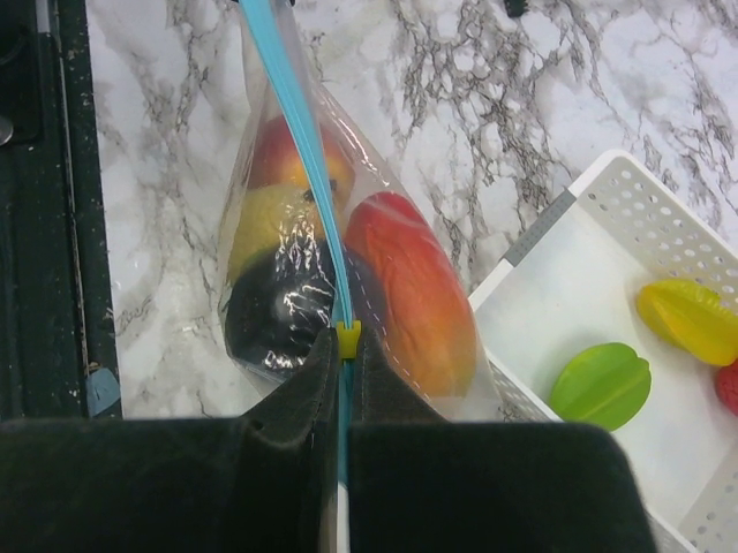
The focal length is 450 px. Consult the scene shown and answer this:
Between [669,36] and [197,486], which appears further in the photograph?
[669,36]

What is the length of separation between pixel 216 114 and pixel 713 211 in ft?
1.669

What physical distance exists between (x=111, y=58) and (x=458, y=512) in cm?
51.3

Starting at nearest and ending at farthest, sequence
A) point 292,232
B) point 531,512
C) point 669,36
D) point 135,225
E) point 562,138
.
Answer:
point 531,512, point 292,232, point 135,225, point 562,138, point 669,36

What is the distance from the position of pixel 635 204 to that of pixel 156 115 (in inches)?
17.26

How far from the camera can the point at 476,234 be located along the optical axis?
1.405 ft

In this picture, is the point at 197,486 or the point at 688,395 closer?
the point at 197,486

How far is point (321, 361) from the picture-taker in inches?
4.40

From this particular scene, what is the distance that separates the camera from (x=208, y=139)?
415 millimetres

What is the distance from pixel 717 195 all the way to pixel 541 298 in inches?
9.29

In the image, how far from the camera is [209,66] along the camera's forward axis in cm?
42.9

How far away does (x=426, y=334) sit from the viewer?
0.171 metres

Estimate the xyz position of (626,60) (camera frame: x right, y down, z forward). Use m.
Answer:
(0.278, -0.239, 0.489)

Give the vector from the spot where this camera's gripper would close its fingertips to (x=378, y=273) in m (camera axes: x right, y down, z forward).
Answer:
(0.009, -0.022, 0.022)

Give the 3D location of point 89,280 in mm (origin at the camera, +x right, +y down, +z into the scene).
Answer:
(-241, 1, 382)

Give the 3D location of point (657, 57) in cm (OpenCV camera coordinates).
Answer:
(31.6, -24.6, 49.5)

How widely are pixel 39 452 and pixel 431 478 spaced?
0.028 metres

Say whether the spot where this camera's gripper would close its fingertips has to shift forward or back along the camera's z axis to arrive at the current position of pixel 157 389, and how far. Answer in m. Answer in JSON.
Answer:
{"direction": "forward", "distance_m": 0.220}

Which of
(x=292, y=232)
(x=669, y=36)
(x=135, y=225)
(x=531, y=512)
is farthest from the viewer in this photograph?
(x=669, y=36)

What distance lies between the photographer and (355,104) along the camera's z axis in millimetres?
439

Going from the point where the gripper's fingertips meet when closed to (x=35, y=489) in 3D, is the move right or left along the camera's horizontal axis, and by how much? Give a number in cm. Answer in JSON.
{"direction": "left", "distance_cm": 1.7}

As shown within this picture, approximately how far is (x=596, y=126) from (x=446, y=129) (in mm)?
162

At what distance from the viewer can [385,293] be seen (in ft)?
0.557

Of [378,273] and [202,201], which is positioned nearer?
[378,273]

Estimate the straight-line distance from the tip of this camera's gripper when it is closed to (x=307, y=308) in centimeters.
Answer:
2.1

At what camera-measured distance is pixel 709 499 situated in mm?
390

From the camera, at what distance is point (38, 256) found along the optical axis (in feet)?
1.240
